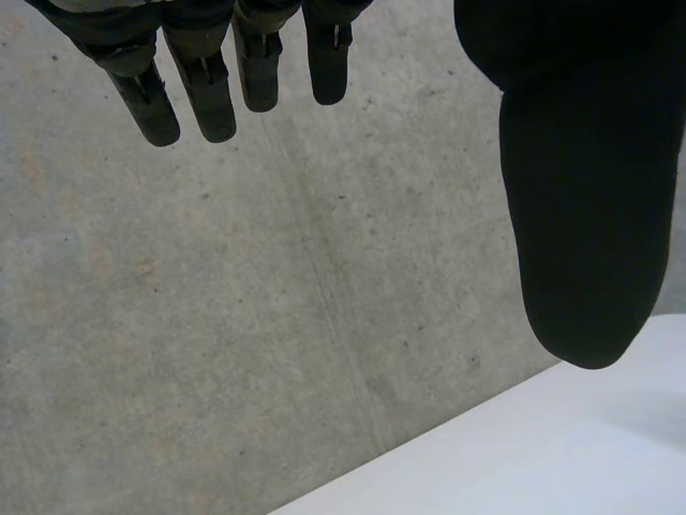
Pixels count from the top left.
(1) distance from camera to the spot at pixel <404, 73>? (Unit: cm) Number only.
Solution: 77.6
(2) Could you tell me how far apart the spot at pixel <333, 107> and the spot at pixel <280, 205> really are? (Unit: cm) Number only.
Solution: 20.0
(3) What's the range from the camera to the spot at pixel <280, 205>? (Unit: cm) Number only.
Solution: 68.9
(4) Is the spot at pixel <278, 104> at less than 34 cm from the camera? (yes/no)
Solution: no
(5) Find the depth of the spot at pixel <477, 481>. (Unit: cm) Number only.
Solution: 55.1
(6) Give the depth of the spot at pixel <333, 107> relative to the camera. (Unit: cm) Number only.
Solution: 73.1
